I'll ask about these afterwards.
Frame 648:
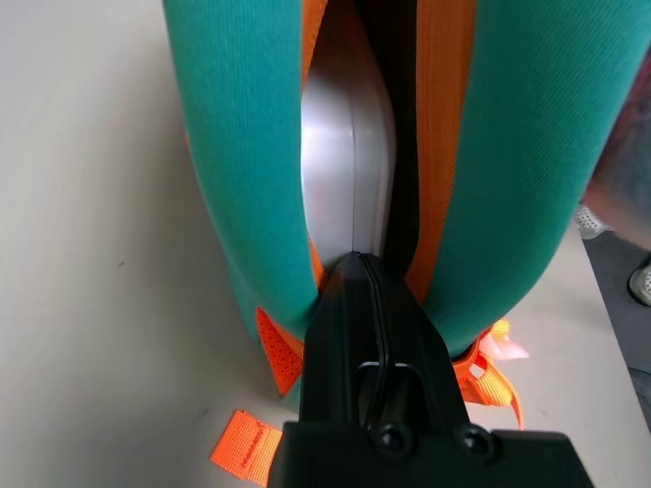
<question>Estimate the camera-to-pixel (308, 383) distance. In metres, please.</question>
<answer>0.077 m.</answer>
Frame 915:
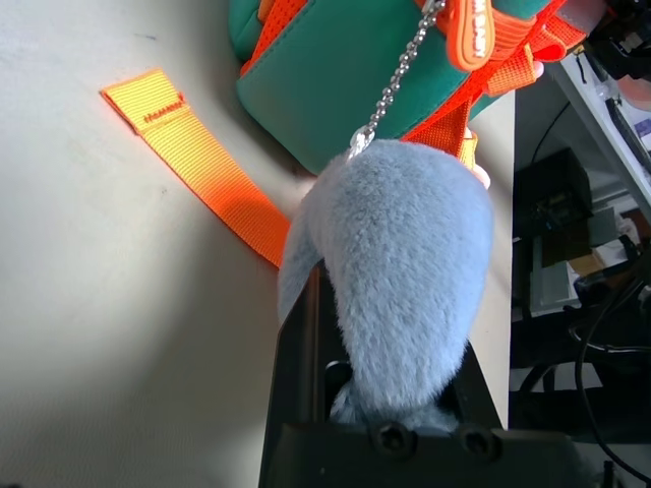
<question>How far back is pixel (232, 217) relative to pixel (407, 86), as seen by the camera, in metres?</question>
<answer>0.024 m.</answer>
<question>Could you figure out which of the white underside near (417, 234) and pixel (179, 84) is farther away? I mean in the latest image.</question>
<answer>Pixel (179, 84).</answer>
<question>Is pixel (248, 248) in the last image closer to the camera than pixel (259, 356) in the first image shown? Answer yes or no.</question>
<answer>Yes.</answer>
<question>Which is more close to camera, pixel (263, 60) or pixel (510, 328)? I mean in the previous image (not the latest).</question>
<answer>Pixel (263, 60).</answer>
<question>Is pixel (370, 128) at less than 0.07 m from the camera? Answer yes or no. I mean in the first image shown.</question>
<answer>No.</answer>
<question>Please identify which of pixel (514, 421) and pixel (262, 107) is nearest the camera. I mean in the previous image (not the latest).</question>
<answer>Pixel (262, 107).</answer>
